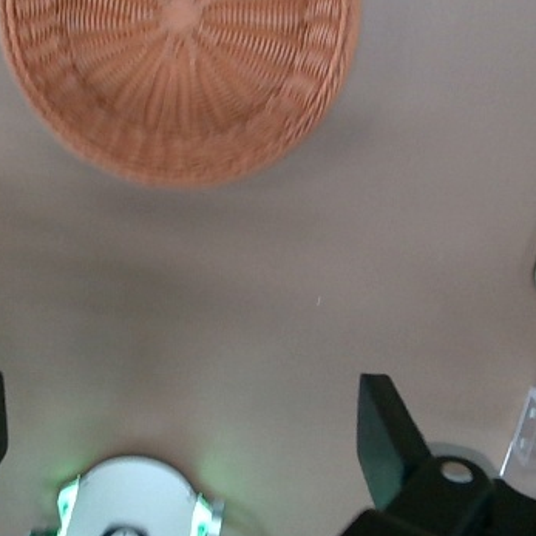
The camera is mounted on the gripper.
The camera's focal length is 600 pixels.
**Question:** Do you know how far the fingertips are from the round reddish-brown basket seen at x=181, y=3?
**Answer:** About 0.418 m straight-line.

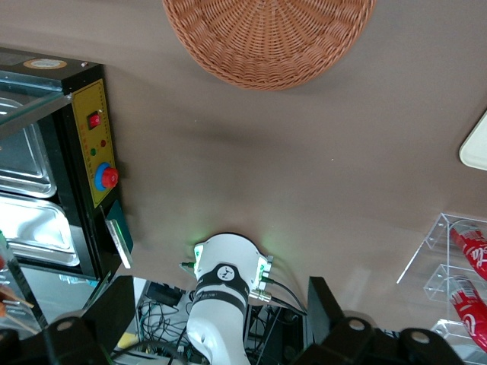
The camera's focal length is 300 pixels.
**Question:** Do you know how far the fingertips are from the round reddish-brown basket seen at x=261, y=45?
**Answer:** About 0.410 m straight-line.

